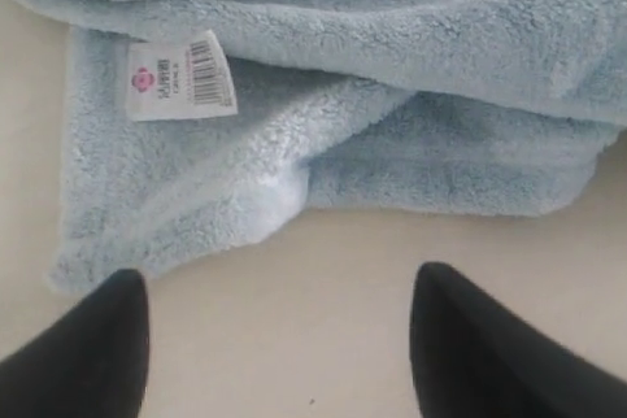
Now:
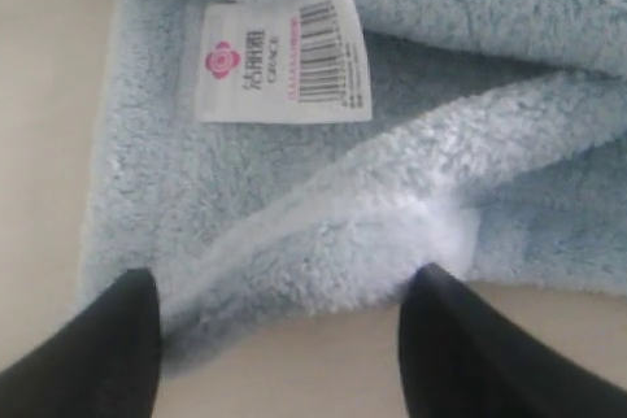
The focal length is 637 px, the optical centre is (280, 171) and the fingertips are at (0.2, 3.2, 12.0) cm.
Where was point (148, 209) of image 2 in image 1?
[101, 179]
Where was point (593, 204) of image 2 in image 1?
[381, 154]
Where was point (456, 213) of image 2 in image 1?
[294, 178]
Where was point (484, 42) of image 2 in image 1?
[299, 62]
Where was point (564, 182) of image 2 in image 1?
[361, 143]
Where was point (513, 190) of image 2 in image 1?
[329, 153]
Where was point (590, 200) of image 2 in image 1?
[378, 152]
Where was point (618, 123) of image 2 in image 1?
[382, 110]
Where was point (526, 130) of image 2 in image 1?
[328, 126]
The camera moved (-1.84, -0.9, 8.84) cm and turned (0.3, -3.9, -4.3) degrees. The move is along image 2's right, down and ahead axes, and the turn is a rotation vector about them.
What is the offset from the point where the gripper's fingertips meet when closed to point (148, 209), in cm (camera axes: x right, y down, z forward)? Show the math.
Match in image 1: (101, 179)
Lens distortion: small
With the camera's turn undone = (101, 179) rotated by (-0.3, 3.9, 4.3) degrees = (147, 171)
Shift in y = 171 - 209 = -38 px
Pixels from centre = 171 - 171 = 0 px
Depth = (focal length · move down - pixels from centre · move ahead) / shift = (637 · (-0.9) - 0 · 8.84) / (-38) = (-573.3 - 0) / (-38) = -573.3 / (-38) = 15.1 cm
Right of the camera = (x - centre x) · depth / focal length = (148 - 280) · 15.1 / 637 = -3.1 cm
Down from the camera = (y - centre y) · depth / focal length = (209 - 171) · 15.1 / 637 = 0.9 cm
Offset = (right, down, depth) - fingertips = (-3.1, 0.9, 15.1) - (0.2, 3.2, 12.0) = (-3.3, -2.3, 3.1) cm
Between the fingers? no
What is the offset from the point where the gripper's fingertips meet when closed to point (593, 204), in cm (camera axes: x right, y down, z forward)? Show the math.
Match in image 1: (381, 154)
Lens distortion: small
With the camera's turn undone = (381, 154) rotated by (-0.3, 3.9, 4.3) degrees = (427, 166)
Shift in x = 427 - 593 = -166 px
Pixels from centre = 427 - 280 = 147 px
Depth = (focal length · move right - pixels from centre · move ahead) / shift = (637 · (-1.84) - 147 · 8.84) / (-166) = (-1172.08 - 1299.48) / (-166) = -2471.56 / (-166) = 14.9 cm
Right of the camera = (x - centre x) · depth / focal length = (593 - 280) · 14.9 / 637 = 7.3 cm
Down from the camera = (y - centre y) · depth / focal length = (204 - 171) · 14.9 / 637 = 0.8 cm
Offset = (right, down, depth) - fingertips = (7.3, 0.8, 14.9) - (0.2, 3.2, 12.0) = (7.1, -2.4, 2.9) cm
Between the fingers? no
